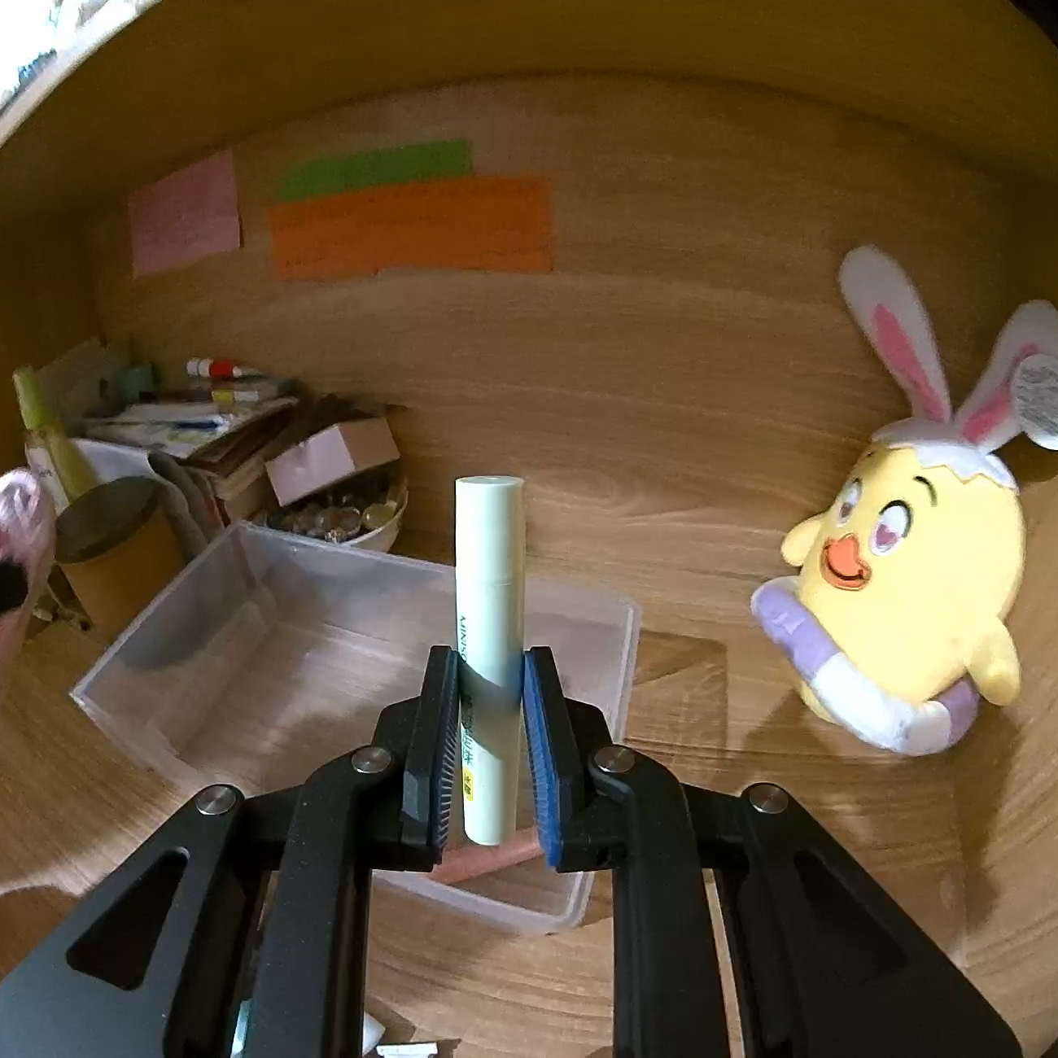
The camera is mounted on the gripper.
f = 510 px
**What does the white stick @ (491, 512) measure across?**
1.4 centimeters

